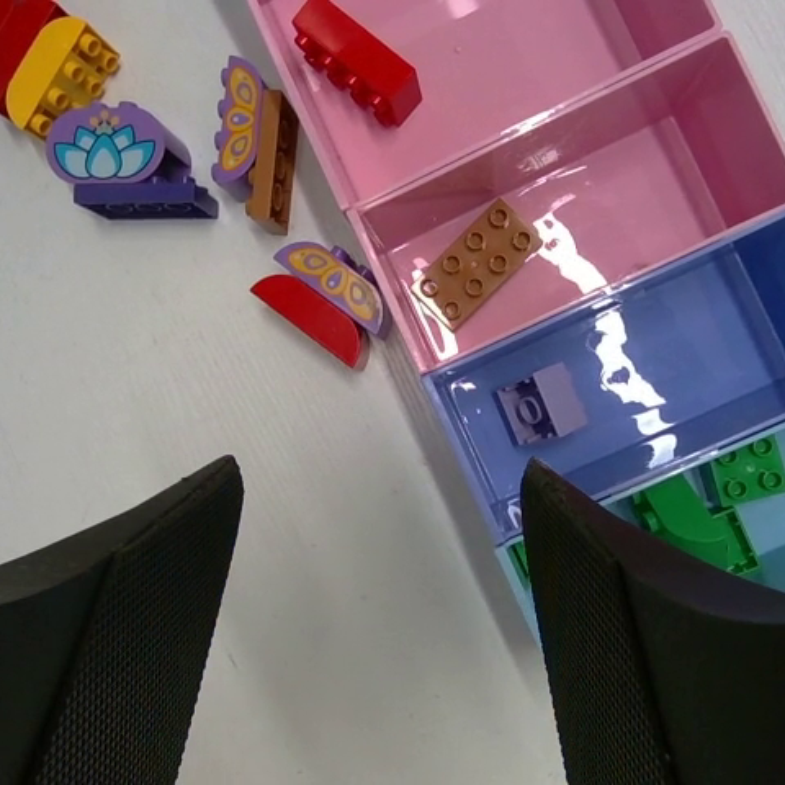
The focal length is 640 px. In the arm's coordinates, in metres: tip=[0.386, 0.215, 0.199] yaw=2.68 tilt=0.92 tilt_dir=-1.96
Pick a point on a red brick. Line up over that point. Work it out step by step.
Red brick: pixel (354, 61)
Spot straight below the gripper: (427, 444)
Gap right in the image ≈ -0.033 m
Gap up in the image ≈ 0.183 m
Image right, in the arm's axes = (cos(yaw), sin(yaw)) = (cos(2.68), sin(2.68)) = (-0.895, 0.445)
Image up, in the arm's axes = (-sin(yaw), cos(yaw)) = (-0.445, -0.895)
Move = gap right * image right + gap up * image up = -0.033 * (-0.895, 0.445) + 0.183 * (-0.445, -0.895) = (-0.052, -0.178) m
Goal = tip + move = (0.386, 0.215) + (-0.052, -0.178) = (0.334, 0.037) m
Length of the move = sqrt((-0.052)^2 + (-0.178)^2) = 0.185 m
Lined up already (within 0.02 m)? 0.185 >= 0.02, so no
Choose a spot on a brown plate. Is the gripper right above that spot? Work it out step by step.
Brown plate: pixel (481, 260)
Spot straight below the gripper: (427, 444)
Gap right in the image ≈ 0.028 m
Gap up in the image ≈ 0.092 m
Image right, in the arm's axes = (cos(yaw), sin(yaw)) = (cos(2.68), sin(2.68)) = (-0.895, 0.445)
Image up, in the arm's axes = (-sin(yaw), cos(yaw)) = (-0.445, -0.895)
Move = gap right * image right + gap up * image up = 0.028 * (-0.895, 0.445) + 0.092 * (-0.445, -0.895) = (-0.066, -0.070) m
Goal = tip + move = (0.386, 0.215) + (-0.066, -0.070) = (0.320, 0.145) m
Length of the move = sqrt((-0.066)^2 + (-0.070)^2) = 0.096 m
Lined up (within 0.02 m)? 0.096 >= 0.02, so no
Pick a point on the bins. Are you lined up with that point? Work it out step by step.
Bins: pixel (635, 162)
Spot straight below the gripper: (427, 444)
Gap right in the image ≈ 0.104 m
Gap up in the image ≈ 0.142 m
Image right, in the arm's axes = (cos(yaw), sin(yaw)) = (cos(2.68), sin(2.68)) = (-0.895, 0.445)
Image up, in the arm's axes = (-sin(yaw), cos(yaw)) = (-0.445, -0.895)
Move = gap right * image right + gap up * image up = 0.104 * (-0.895, 0.445) + 0.142 * (-0.445, -0.895) = (-0.156, -0.081) m
Goal = tip + move = (0.386, 0.215) + (-0.156, -0.081) = (0.230, 0.134) m
Length of the move = sqrt((-0.156)^2 + (-0.081)^2) = 0.176 m
Lined up (within 0.02 m)? 0.176 >= 0.02, so no
